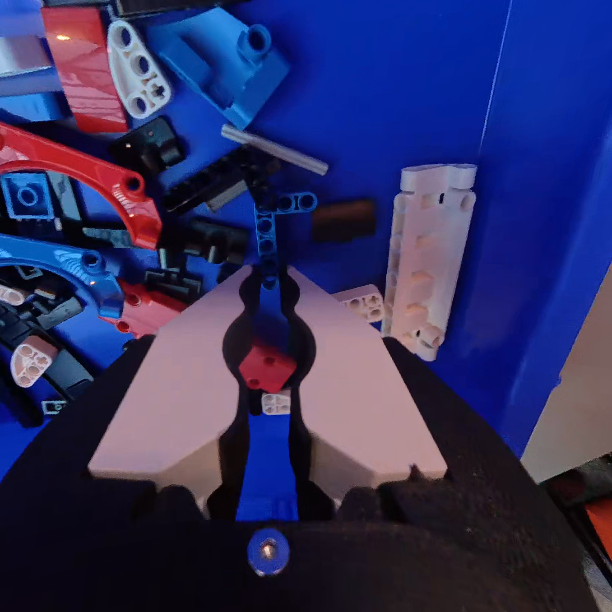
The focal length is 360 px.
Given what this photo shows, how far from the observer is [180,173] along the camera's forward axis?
13.0cm

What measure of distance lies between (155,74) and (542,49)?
4.41 inches

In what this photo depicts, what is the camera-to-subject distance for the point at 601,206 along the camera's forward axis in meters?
0.103

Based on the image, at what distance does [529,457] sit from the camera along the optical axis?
25.2 cm

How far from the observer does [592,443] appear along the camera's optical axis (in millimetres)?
247

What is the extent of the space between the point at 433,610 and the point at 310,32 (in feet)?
0.456

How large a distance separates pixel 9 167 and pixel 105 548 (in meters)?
0.127

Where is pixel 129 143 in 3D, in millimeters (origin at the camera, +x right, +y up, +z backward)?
(-61, 56, -119)

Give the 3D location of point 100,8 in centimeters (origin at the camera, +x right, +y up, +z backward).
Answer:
(-6.0, 8.7, -10.0)

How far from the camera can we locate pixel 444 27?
116mm

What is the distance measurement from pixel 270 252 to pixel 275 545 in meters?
0.105

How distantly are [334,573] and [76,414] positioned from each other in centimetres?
5.6

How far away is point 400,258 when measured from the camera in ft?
0.488

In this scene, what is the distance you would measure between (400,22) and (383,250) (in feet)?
0.252

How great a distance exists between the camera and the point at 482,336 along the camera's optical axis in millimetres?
155

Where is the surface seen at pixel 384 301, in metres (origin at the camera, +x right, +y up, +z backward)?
(0.034, 0.002, -0.165)

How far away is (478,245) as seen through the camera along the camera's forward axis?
0.149 metres

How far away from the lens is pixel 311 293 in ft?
0.372
